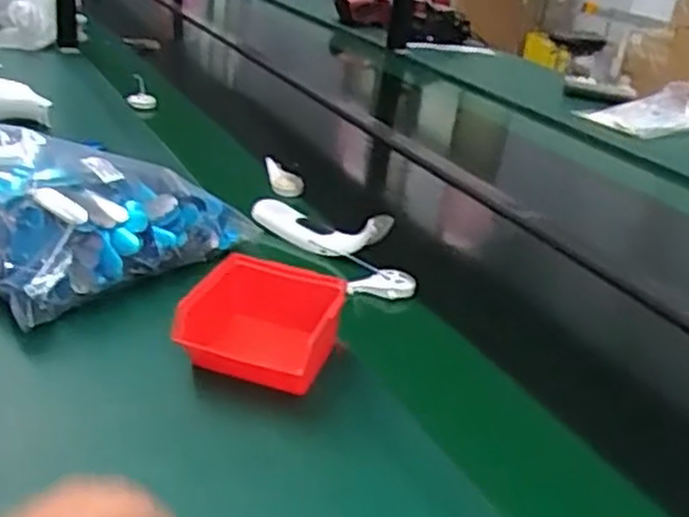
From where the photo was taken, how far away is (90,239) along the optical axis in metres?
0.761

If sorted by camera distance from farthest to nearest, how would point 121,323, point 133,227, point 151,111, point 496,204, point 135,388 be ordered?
1. point 151,111
2. point 496,204
3. point 133,227
4. point 121,323
5. point 135,388

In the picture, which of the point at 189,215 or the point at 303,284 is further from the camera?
the point at 189,215

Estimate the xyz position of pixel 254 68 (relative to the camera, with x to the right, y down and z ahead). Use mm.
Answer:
(-282, -591, 2386)

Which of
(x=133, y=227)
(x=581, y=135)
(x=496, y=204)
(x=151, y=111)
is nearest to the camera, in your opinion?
(x=133, y=227)

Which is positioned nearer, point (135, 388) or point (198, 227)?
point (135, 388)

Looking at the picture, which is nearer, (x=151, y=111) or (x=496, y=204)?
(x=496, y=204)

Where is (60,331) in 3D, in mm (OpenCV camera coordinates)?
(-266, 68, 712)

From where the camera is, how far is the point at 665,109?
171.6 centimetres

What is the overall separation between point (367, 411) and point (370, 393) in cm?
3.2

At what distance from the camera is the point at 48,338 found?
701mm

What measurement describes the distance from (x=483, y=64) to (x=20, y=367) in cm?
187.5

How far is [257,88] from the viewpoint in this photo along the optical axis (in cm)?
253.7

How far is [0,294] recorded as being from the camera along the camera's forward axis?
0.732 m

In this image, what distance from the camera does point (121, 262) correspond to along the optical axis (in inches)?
30.56

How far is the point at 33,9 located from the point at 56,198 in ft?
4.130

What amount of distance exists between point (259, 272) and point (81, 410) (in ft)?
0.741

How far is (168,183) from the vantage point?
89.8cm

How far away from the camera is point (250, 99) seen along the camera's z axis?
268.1cm

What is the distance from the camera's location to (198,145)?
1544mm

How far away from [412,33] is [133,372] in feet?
6.612

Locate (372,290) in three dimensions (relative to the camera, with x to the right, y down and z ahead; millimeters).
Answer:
(32, 37, 882)

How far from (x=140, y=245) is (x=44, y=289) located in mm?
117
